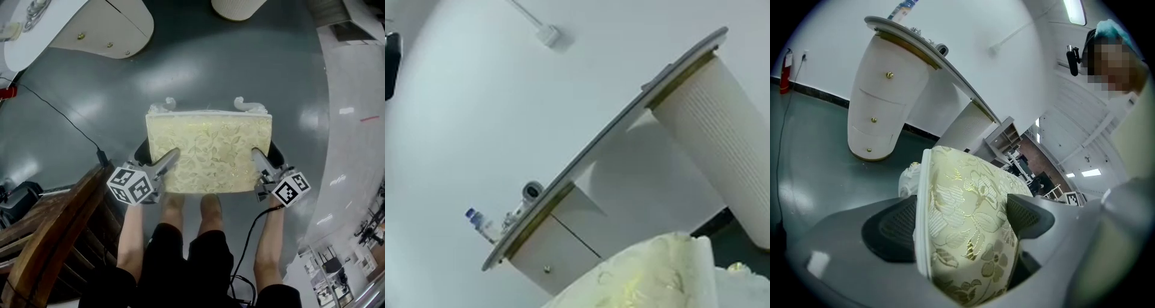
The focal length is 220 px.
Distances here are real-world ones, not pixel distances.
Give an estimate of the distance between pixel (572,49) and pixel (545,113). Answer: roughly 0.36 m
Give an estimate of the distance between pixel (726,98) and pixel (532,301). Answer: roughly 1.83 m
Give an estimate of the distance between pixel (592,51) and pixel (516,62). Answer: roughly 0.42 m
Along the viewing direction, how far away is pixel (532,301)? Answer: roughly 1.55 m
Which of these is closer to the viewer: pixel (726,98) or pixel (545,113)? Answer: pixel (726,98)
